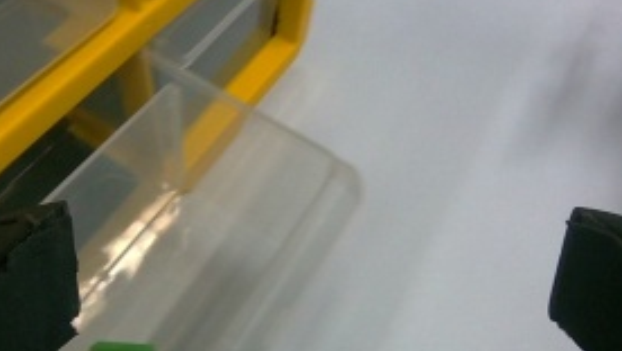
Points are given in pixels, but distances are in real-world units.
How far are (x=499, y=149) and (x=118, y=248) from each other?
236mm

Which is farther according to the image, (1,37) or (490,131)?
(490,131)

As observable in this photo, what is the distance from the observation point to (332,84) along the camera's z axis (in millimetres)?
327

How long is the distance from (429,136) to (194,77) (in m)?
0.18

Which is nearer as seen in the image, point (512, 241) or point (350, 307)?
point (350, 307)

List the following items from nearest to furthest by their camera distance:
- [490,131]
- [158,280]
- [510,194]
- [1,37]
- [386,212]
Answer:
[1,37], [158,280], [386,212], [510,194], [490,131]

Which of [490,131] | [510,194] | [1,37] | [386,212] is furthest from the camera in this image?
[490,131]

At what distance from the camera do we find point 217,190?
0.874 ft

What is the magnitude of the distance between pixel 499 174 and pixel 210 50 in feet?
0.62

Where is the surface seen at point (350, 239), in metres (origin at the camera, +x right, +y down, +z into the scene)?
(0.021, 0.035, 0.266)

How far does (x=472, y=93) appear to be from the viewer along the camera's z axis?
0.34m

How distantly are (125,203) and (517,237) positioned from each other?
21.5 centimetres

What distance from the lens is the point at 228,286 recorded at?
9.36 inches

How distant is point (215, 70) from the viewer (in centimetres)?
24.9

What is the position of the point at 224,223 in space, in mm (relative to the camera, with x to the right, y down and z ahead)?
(-46, 26, 256)

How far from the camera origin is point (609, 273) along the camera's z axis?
0.08 m

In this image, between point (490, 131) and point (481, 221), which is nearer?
point (481, 221)

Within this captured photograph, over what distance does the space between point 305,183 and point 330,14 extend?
0.776ft

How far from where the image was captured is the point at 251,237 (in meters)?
0.26

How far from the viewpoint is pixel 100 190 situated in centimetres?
16.9

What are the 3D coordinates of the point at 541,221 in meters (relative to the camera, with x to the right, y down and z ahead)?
(0.134, 0.027, 0.296)

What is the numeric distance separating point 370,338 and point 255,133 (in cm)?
12.4

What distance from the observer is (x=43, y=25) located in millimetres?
133
